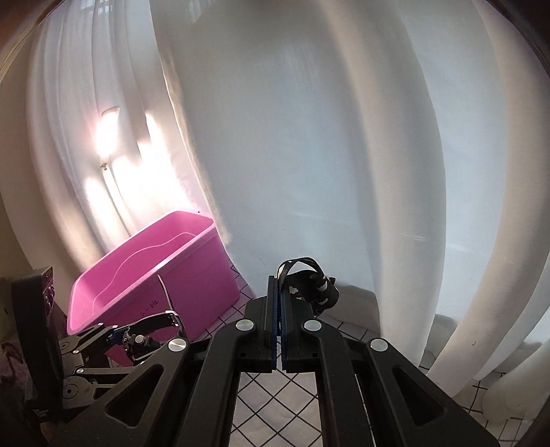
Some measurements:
Operator: Of pixel (143, 177) and pixel (118, 134), which sits deeper in the scene?
Robot: pixel (143, 177)
Operator: Give the depth of pixel (185, 296) relative to the camera. Answer in centimetres. Leave out the unit.
Robot: 32.7
Operator: What's the camera's distance to pixel (114, 121)? Answer in centimetres. Leave out the unit.
Robot: 28.8
